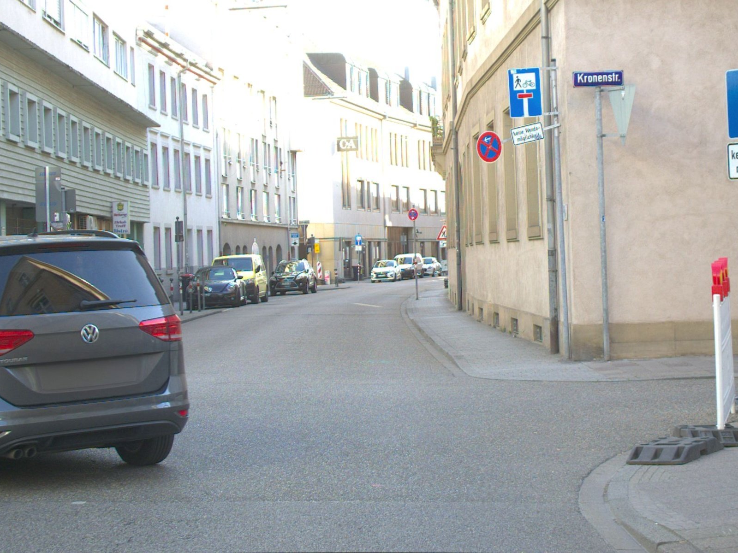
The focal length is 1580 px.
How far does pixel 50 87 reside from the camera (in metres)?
37.2

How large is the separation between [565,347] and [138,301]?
1264 cm

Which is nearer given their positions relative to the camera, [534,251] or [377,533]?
[377,533]

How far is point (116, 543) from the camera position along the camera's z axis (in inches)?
323

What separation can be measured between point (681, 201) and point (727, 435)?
909cm

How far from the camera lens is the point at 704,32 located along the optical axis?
20333 millimetres

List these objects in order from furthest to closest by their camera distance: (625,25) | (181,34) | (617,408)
1. (181,34)
2. (625,25)
3. (617,408)

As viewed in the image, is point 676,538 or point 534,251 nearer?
point 676,538

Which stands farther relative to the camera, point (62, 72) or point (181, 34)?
point (181, 34)

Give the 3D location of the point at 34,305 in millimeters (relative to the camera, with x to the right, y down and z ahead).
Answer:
(-2006, 171, 9453)

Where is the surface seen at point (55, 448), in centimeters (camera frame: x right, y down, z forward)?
(-190, 104, 954)

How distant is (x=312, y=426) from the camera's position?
42.7 ft

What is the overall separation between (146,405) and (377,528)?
1996 millimetres

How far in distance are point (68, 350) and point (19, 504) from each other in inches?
37.8

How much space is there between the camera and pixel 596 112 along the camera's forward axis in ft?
66.7

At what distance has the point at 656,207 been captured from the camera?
20376mm

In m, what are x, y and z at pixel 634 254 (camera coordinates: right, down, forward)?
(3.42, -0.28, 20.38)

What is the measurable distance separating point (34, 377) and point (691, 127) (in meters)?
12.8

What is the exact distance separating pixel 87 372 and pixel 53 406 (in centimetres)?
29

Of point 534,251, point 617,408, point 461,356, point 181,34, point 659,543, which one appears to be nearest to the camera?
point 659,543

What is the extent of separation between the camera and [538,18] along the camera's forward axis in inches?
930

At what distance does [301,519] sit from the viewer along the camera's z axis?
346 inches

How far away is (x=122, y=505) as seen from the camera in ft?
30.8
